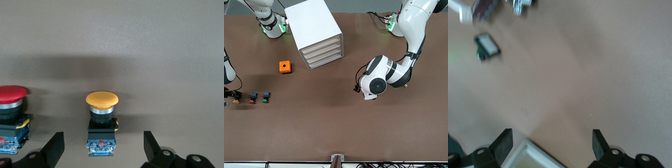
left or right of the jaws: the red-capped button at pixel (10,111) Left
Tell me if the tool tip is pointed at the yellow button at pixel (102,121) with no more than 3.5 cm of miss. Yep
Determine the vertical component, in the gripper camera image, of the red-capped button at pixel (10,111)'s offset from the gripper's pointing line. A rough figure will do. Up by 3 cm
